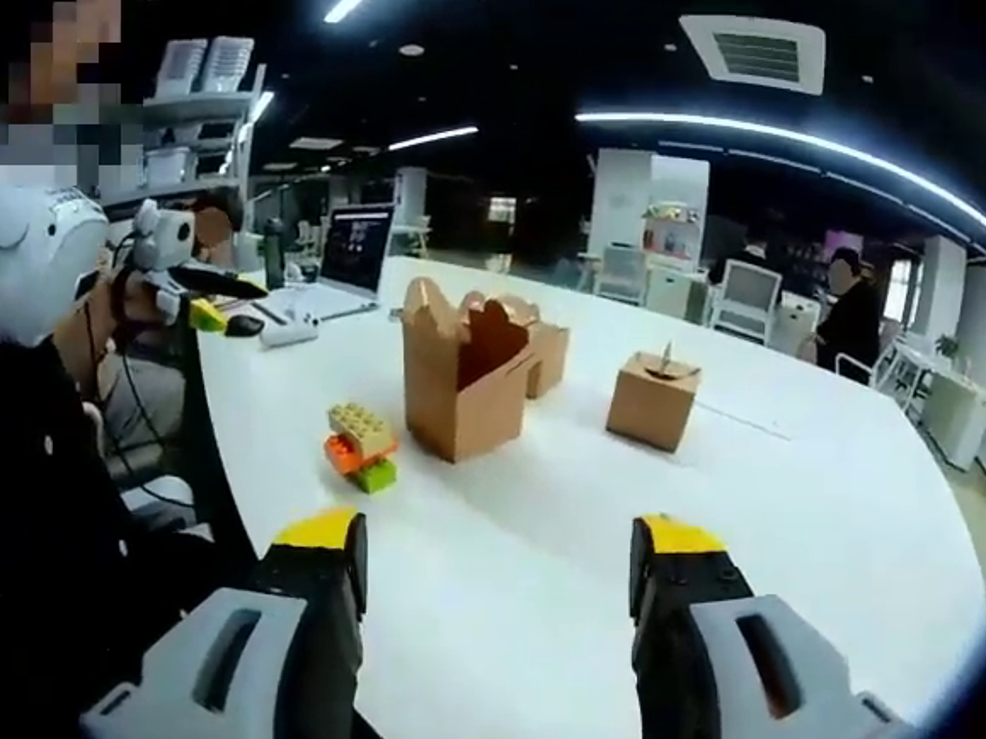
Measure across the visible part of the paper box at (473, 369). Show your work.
Real size ≈ 13.0 cm
Endpoints: (404, 369), (530, 369)
Size in the image = 530 - 404 = 126 px
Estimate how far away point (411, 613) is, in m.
0.187
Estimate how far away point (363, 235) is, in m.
0.884
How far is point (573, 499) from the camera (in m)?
0.311
